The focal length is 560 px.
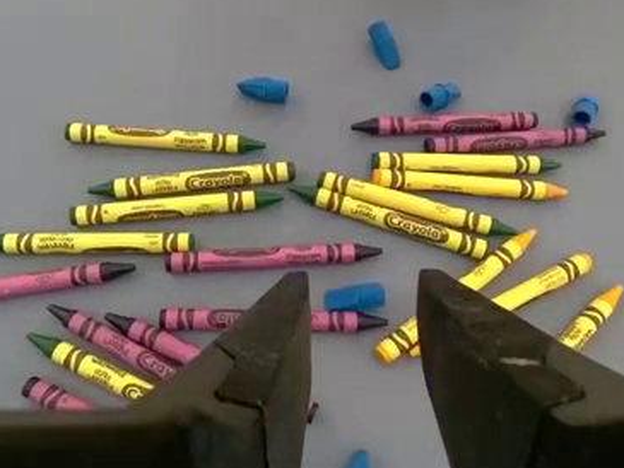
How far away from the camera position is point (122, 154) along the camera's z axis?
255mm

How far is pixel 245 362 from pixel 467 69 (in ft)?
0.841

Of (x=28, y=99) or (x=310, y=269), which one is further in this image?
(x=28, y=99)

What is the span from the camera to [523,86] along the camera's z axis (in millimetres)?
284

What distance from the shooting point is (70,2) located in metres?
0.289

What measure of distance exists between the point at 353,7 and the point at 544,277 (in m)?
0.173

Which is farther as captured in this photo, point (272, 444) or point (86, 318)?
point (86, 318)

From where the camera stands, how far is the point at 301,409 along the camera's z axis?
0.091m

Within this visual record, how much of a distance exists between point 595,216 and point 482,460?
214 millimetres

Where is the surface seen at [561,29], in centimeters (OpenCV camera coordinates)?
(13.8, -11.3, 30.1)

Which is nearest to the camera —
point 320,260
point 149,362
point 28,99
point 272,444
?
point 272,444

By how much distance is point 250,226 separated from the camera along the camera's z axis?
245 millimetres

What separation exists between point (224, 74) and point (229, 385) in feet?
0.775

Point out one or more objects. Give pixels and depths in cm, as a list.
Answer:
- crayons (277,258): 23.5 cm

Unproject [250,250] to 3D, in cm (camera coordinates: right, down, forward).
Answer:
(-2.6, 0.7, 23.7)

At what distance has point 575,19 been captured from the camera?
0.304 metres

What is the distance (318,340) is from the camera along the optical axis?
0.747 ft

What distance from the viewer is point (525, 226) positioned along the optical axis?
0.253 m
